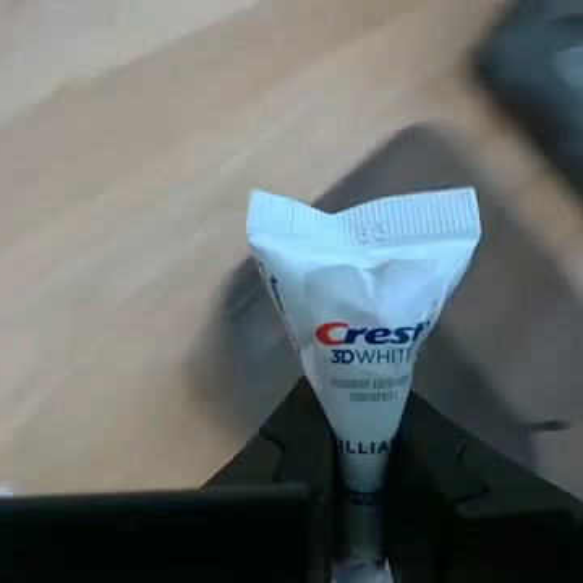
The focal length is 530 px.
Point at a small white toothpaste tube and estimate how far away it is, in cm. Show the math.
Position in the image: (365, 266)
Endpoints: (363, 204), (367, 499)
Apparent span = √((367 − 363)² + (499 − 204)²) = 295 px
Physical span ≈ 4.5 cm
Distance = focal length × physical span ÷ apparent span = 530 × 4.5 ÷ 295 = 8.1 cm
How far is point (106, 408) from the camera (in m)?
0.211
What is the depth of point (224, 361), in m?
0.236
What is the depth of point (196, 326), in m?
0.235
